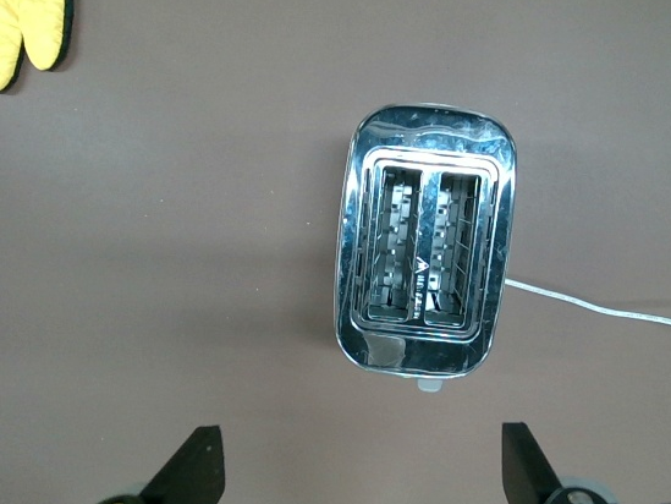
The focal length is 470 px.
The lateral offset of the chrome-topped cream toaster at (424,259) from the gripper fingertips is 1.6in right.
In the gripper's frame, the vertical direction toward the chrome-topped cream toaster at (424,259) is up.
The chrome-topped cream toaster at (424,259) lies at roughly 16.9in from the camera.
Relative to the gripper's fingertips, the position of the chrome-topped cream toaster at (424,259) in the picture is higher.
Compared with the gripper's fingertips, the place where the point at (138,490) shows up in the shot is lower.
